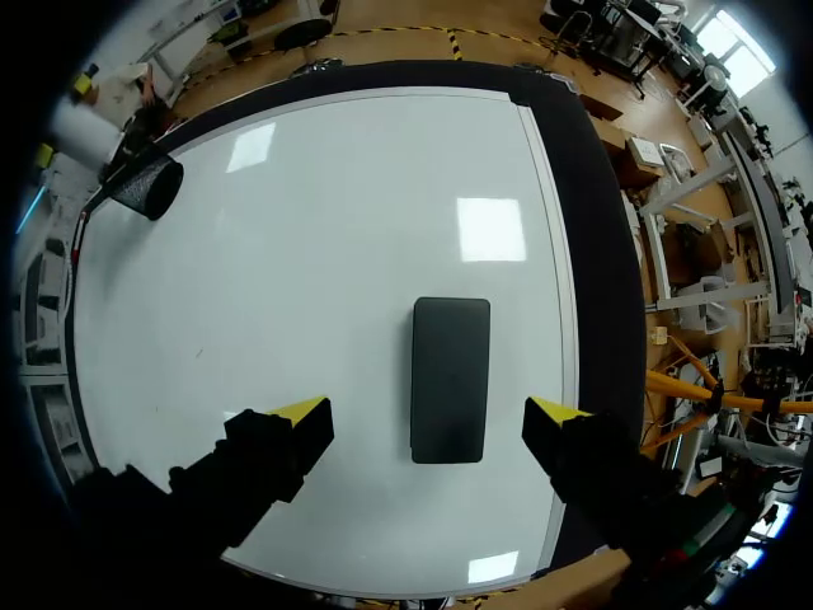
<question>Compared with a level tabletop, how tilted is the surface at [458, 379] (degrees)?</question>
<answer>2°.</answer>
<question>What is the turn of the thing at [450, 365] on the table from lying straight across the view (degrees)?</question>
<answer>88°.</answer>
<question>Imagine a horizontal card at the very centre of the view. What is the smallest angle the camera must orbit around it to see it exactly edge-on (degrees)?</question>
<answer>84°.</answer>
